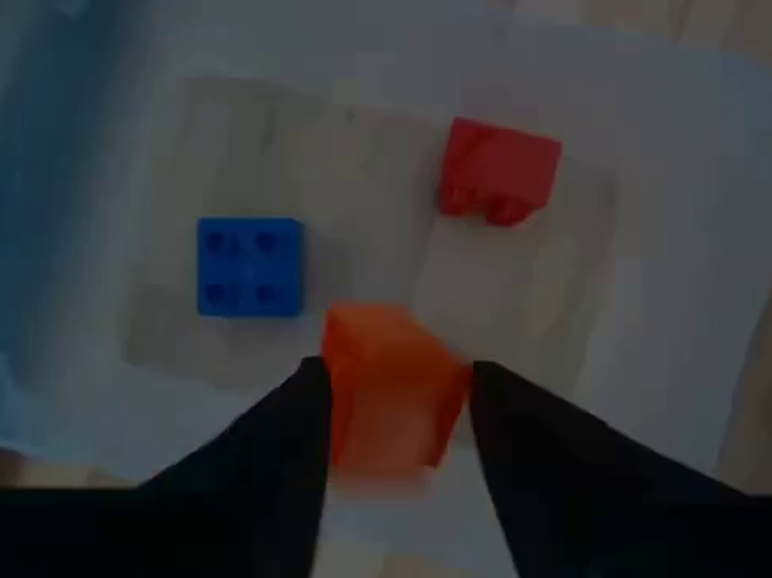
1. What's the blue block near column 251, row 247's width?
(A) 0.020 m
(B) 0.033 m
(B)
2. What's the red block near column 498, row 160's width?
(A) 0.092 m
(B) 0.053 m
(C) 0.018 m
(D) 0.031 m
(D)
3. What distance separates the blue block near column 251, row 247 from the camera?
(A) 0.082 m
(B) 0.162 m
(B)
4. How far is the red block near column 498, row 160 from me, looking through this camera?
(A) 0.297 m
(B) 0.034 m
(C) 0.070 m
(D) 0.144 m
(D)
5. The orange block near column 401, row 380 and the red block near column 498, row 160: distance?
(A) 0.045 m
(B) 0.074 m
(B)
